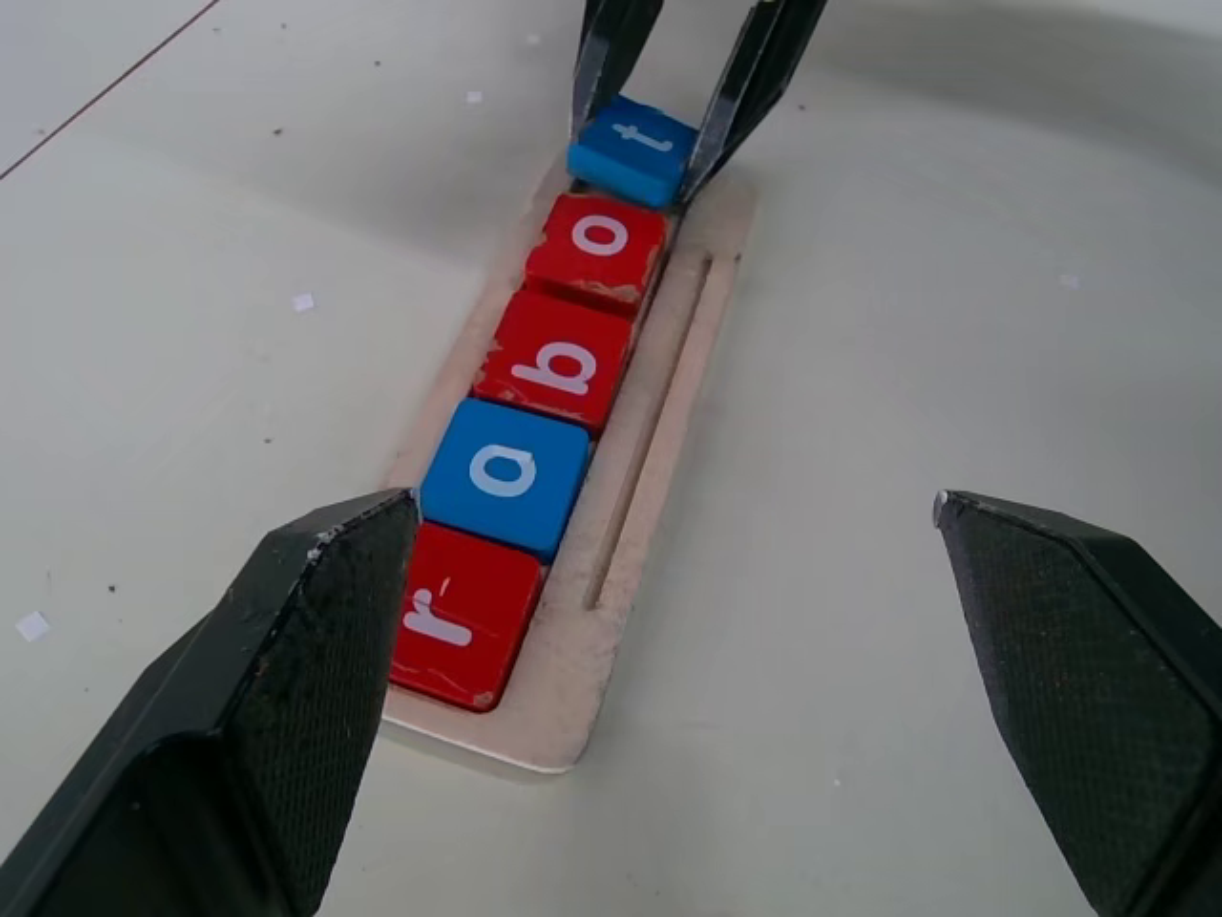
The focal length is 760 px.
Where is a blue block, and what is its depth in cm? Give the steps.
Pixel: (503, 482)
Edge pixels: (438, 450), (573, 498)
Span in pixels = sqrt((573 - 438)^2 + (498 - 450)^2) = 143 px
Real span ≈ 3.2 cm
Distance from the camera = focal length * real span / span in pixels = 760 * 3.2 / 143 = 17.0 cm
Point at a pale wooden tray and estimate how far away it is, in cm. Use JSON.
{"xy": [541, 725], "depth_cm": 14.6}
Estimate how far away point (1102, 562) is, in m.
0.073
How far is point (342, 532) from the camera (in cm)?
7.6
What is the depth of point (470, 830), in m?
0.139
